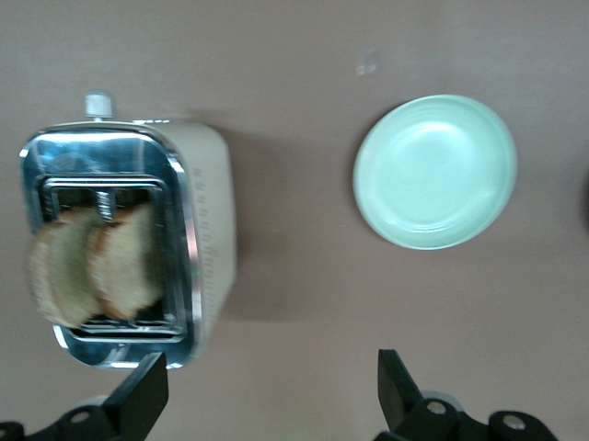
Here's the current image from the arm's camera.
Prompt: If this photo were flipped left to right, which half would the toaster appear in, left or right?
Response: right

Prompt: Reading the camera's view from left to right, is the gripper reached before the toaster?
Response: no

